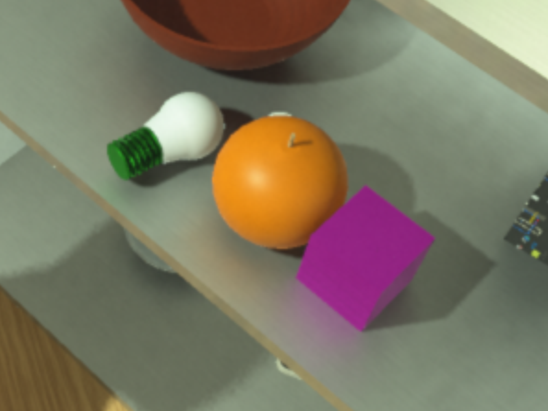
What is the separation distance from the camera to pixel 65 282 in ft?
2.905

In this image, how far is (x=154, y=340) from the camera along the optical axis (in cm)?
87.0

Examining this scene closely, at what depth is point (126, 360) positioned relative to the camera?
855 millimetres

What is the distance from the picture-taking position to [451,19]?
0.341 m

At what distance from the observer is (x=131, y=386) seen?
2.768ft

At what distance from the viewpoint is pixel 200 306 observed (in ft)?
2.935

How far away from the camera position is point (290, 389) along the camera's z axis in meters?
0.866

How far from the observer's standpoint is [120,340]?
0.865 metres
